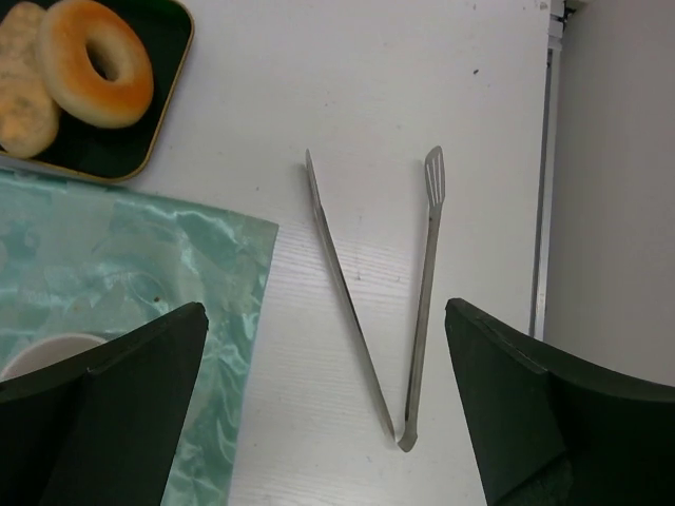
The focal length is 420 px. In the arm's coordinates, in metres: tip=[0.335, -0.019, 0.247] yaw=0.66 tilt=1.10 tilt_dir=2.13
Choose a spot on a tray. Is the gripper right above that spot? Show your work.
Tray: at (88, 152)
Going straight down, the gripper lands at: (286, 333)
Gap right in the image ≈ -0.169 m
Gap up in the image ≈ 0.150 m
Image right, in the arm's axes = (cos(yaw), sin(yaw)) = (cos(0.66), sin(0.66)) = (0.790, 0.613)
Image up, in the arm's axes = (-sin(yaw), cos(yaw)) = (-0.613, 0.790)
Move = gap right × image right + gap up × image up = -0.169 × (0.790, 0.613) + 0.150 × (-0.613, 0.790) = (-0.225, 0.015) m
Goal = tip + move = (0.335, -0.019) + (-0.225, 0.015) = (0.110, -0.004) m
Length of the move = √((-0.225)² + 0.015²) = 0.225 m
Lined up (within 0.02 m)? 0.225 ≥ 0.02, so no
